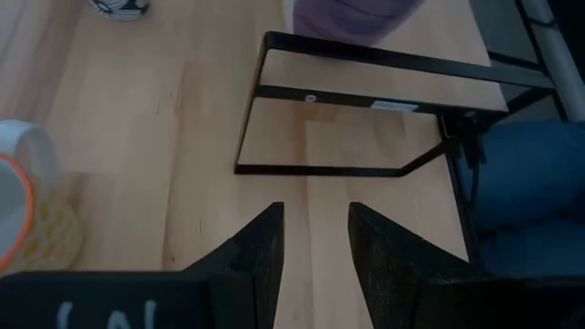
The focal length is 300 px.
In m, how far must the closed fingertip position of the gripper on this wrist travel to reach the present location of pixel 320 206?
0.214

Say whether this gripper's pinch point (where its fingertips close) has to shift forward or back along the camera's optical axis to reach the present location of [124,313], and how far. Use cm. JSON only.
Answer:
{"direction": "back", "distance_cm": 7.4}

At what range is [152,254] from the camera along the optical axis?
0.260m

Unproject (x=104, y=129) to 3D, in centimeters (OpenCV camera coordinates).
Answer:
(-18.4, -3.7, 28.4)

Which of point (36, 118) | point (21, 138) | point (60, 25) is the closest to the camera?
point (21, 138)

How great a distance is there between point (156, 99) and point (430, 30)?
271 millimetres

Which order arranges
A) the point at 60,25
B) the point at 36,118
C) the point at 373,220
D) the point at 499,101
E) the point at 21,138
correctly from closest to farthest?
the point at 373,220 < the point at 21,138 < the point at 499,101 < the point at 36,118 < the point at 60,25

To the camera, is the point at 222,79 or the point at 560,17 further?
the point at 560,17

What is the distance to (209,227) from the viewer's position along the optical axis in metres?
0.282

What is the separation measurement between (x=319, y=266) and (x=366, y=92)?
185 mm

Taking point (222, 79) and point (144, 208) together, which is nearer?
point (144, 208)

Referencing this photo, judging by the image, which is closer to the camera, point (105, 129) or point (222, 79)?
point (105, 129)

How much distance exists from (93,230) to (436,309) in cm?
28.4

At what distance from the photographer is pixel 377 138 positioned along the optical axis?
37.4 centimetres

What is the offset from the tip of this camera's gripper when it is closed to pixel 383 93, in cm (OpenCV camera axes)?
(4.8, -6.8, 8.4)

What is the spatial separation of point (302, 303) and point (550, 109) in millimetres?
2209

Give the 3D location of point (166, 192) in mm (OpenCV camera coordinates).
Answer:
(-122, 23, 281)

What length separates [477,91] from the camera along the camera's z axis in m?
0.223

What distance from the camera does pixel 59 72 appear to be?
0.290 m

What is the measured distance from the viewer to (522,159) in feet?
1.662

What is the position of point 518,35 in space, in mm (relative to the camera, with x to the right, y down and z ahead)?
(1675, -992, 2188)

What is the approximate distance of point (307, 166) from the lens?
1.084 feet

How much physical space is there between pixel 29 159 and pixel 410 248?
0.799ft

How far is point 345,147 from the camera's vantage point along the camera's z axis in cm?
35.6

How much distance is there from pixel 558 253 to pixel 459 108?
448 millimetres

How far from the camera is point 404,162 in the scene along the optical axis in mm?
374

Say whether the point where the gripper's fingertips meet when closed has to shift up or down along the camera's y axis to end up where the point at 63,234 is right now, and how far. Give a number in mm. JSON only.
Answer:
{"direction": "down", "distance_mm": 25}
